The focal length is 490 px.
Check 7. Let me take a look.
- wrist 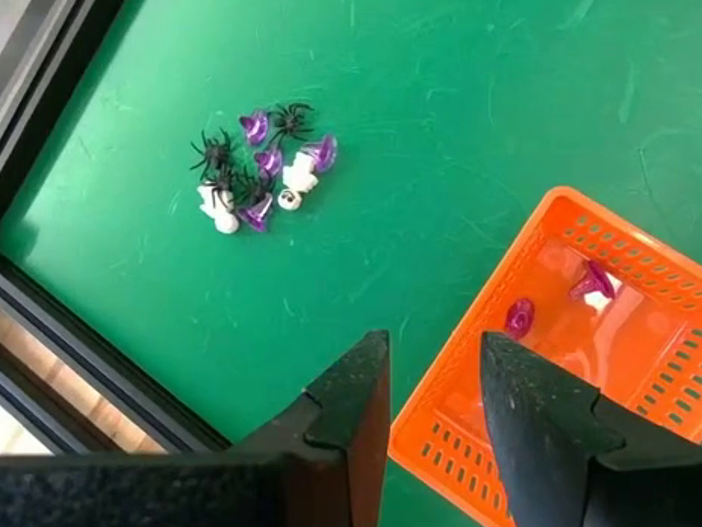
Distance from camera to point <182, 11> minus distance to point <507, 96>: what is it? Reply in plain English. From the viewpoint, point <182, 11> is farther than point <507, 96> by approximately 2.4 inches.
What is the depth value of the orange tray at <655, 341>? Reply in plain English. The orange tray at <655, 341> appears at a camera distance of 9.8 inches.
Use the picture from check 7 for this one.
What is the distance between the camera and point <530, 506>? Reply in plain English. The estimated depth of point <530, 506> from the camera is 3.0 inches.
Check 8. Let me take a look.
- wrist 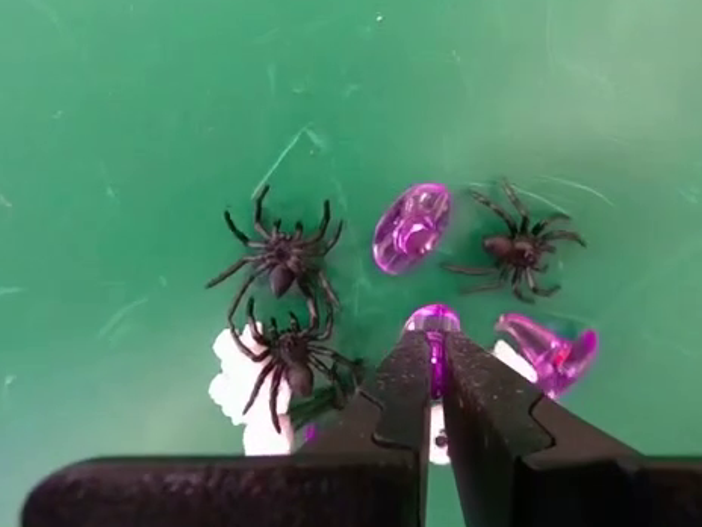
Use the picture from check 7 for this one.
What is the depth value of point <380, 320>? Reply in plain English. The z-distance from the camera to point <380, 320> is 11.7 inches.
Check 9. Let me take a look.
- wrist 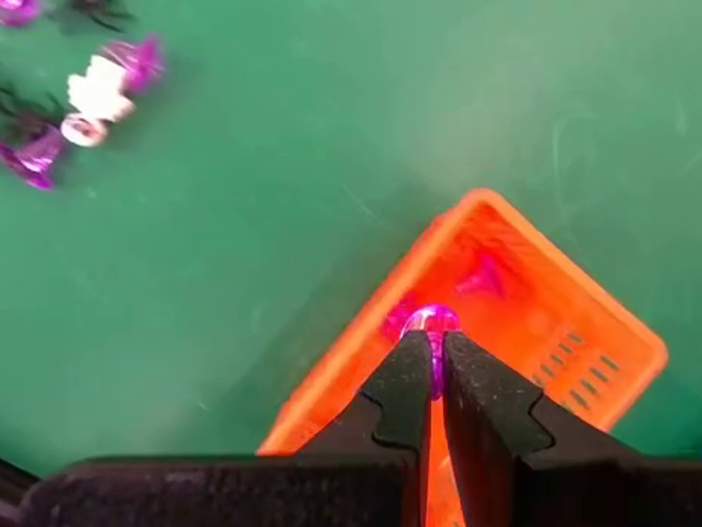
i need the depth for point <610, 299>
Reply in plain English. Point <610, 299> sits 7.3 inches from the camera.
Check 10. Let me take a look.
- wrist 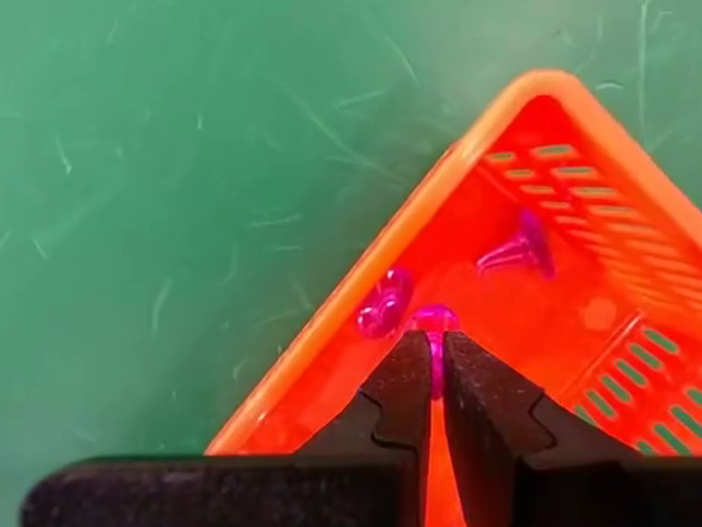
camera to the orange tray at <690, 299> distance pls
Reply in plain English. The orange tray at <690, 299> lies at roughly 4.8 inches from the camera.
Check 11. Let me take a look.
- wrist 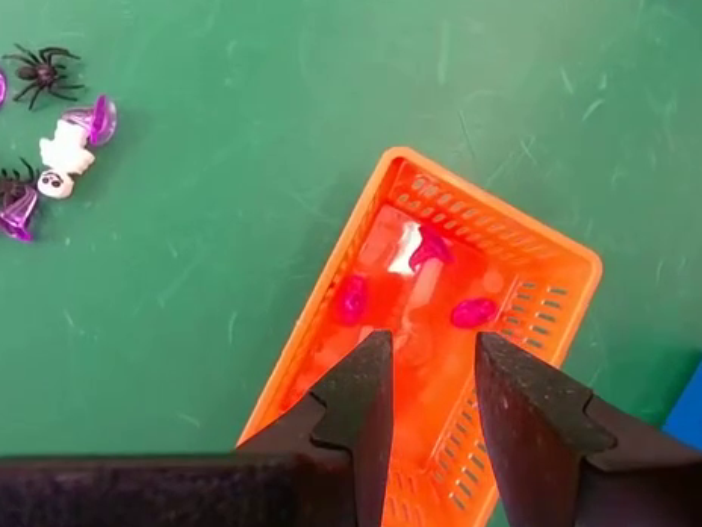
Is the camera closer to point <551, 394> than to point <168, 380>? Yes
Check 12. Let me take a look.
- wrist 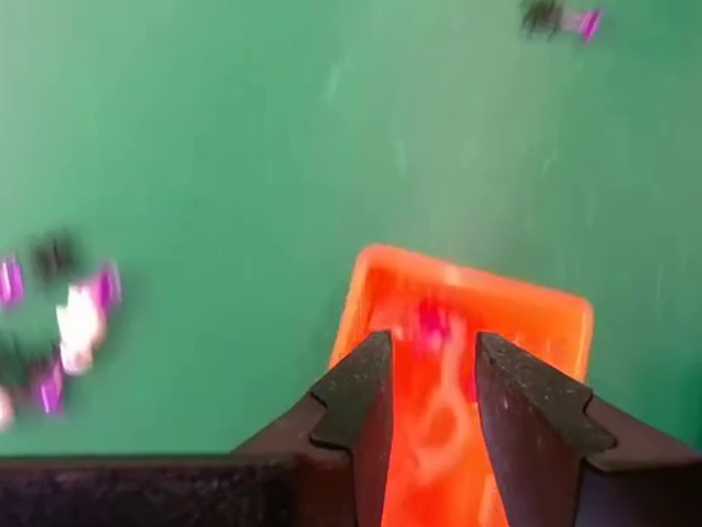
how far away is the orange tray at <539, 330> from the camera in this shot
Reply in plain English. The distance between the lens and the orange tray at <539, 330> is 9.8 inches.
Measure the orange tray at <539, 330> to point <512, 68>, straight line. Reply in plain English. As the crow flies, the orange tray at <539, 330> to point <512, 68> is 6.4 inches.
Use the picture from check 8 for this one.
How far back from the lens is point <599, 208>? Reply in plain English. In camera coordinates, point <599, 208> has a depth of 4.7 inches.
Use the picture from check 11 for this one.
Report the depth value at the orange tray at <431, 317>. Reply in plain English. The estimated depth of the orange tray at <431, 317> from the camera is 10.3 inches.
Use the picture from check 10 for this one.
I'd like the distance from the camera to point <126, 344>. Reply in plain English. Looking through the camera, point <126, 344> is about 6.1 inches away.
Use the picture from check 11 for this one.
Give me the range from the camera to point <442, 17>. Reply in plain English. Point <442, 17> appears at a camera distance of 10.4 inches.
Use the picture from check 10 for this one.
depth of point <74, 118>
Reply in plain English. The distance from the camera to point <74, 118> is 5.3 inches.
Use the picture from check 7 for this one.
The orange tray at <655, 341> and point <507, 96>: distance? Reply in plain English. Straight-line distance, the orange tray at <655, 341> to point <507, 96>: 6.3 inches.
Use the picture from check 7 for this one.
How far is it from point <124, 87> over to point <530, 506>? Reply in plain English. Going straight from point <124, 87> to point <530, 506> covers 14.5 inches.
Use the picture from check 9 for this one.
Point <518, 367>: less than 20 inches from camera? Yes
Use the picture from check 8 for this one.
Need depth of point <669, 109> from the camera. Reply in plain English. The camera's distance to point <669, 109> comes out to 4.4 inches.
